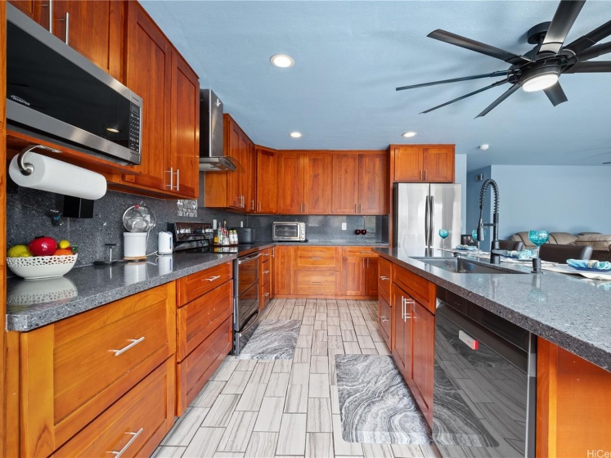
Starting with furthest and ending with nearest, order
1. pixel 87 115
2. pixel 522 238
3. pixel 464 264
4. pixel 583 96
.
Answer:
pixel 522 238, pixel 583 96, pixel 464 264, pixel 87 115

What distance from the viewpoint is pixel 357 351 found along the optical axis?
7.49 ft

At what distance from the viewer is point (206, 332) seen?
5.48 feet

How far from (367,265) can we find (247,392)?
8.59ft

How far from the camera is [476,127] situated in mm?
3269

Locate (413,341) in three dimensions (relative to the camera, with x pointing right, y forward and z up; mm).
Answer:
(651, 1528, -675)

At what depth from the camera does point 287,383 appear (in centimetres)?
181

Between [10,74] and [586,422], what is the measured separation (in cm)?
183

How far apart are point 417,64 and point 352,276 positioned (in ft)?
9.23

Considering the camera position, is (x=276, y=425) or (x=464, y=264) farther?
(x=464, y=264)

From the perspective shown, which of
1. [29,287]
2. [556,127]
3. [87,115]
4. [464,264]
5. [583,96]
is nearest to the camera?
[29,287]

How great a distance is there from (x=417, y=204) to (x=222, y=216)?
2.81m

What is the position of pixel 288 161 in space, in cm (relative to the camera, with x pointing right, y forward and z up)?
(-28, 432, 113)

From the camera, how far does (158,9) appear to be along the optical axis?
59.8 inches

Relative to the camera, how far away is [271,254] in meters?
3.72

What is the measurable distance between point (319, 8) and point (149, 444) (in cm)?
235

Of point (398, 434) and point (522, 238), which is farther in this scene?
point (522, 238)

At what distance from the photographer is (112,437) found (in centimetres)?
93

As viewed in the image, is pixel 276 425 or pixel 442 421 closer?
pixel 442 421

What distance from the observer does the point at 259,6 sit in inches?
58.3

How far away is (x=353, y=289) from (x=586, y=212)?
5.98m

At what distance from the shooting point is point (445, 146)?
152 inches

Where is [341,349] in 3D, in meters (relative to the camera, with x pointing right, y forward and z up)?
(0.33, 2.31, -1.09)
